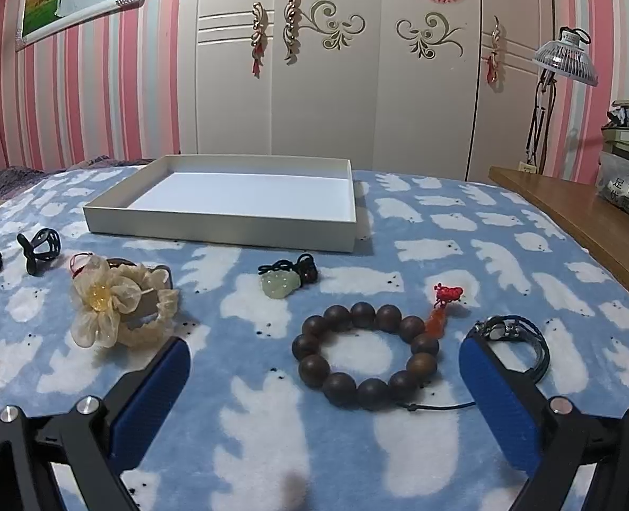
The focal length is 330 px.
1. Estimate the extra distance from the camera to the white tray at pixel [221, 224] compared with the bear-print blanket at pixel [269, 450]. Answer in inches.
6.7
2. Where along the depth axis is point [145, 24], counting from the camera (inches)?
54.1
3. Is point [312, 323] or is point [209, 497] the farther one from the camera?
point [312, 323]
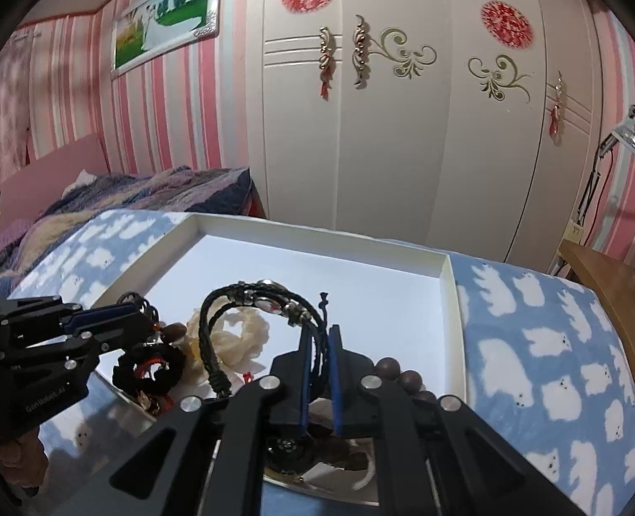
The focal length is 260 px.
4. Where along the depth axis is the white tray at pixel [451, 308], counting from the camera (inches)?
8.1
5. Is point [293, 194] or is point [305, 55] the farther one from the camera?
point [293, 194]
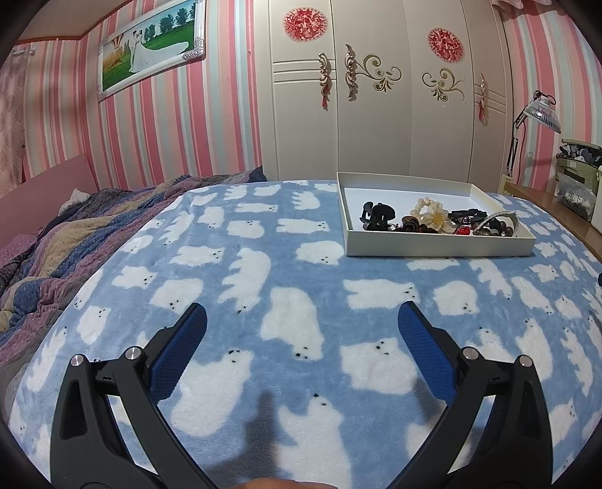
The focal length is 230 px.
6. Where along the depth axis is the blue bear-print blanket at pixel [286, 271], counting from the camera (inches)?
10.1
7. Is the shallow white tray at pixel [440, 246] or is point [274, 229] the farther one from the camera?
point [274, 229]
